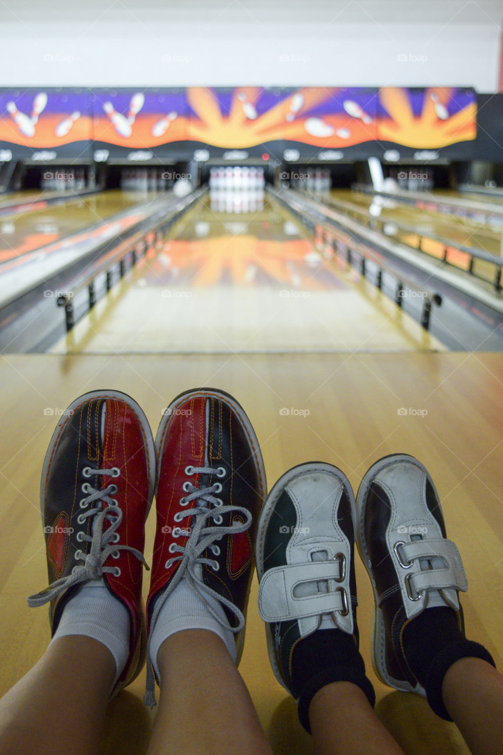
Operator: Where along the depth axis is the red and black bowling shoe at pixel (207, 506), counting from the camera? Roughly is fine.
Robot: 680 millimetres
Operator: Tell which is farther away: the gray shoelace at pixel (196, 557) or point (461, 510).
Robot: point (461, 510)
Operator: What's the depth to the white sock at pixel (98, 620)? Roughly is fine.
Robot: 581 millimetres
